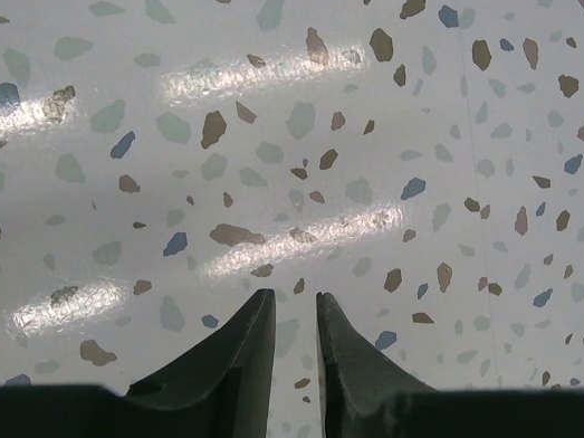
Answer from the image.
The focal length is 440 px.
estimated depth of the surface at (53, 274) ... 22.8 cm
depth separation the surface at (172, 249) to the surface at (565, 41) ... 4.7 cm
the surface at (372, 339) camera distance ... 28.4 cm
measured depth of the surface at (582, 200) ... 31.5 cm
